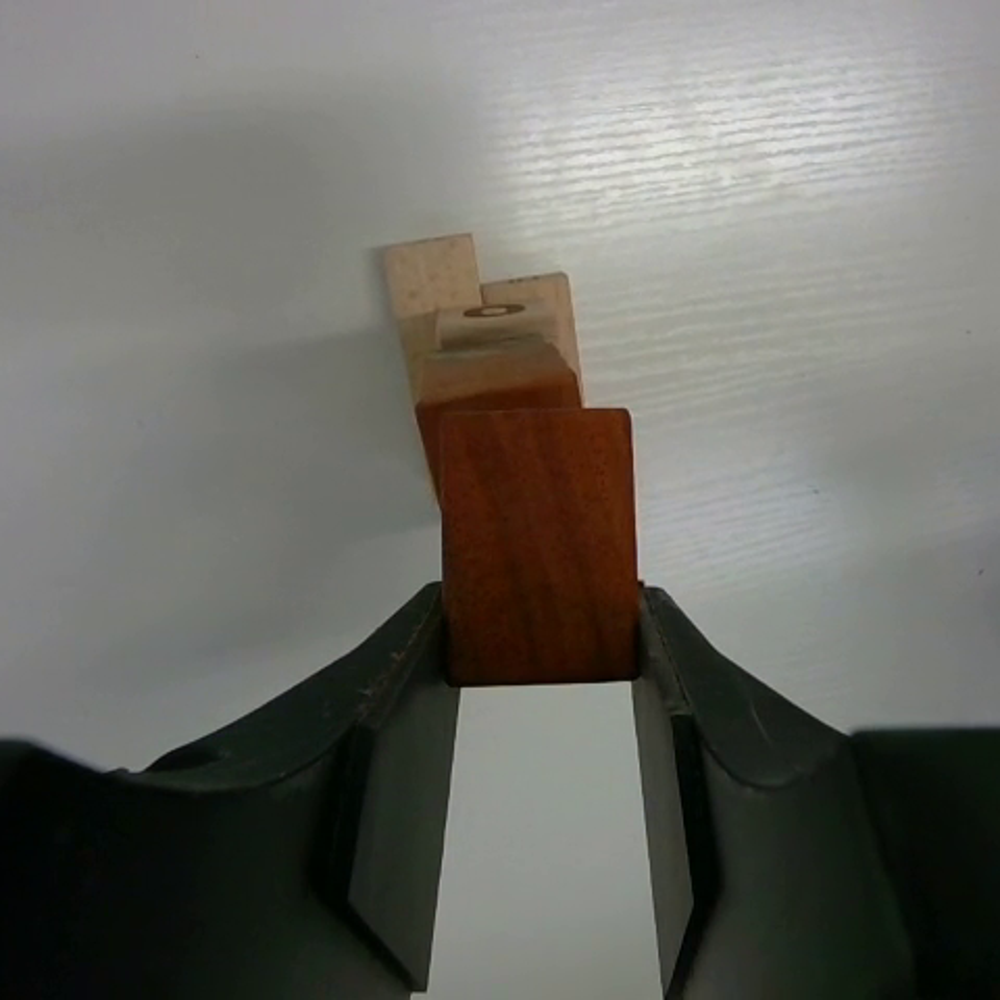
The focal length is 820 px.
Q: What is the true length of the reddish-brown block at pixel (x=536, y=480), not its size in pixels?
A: 4.3 cm
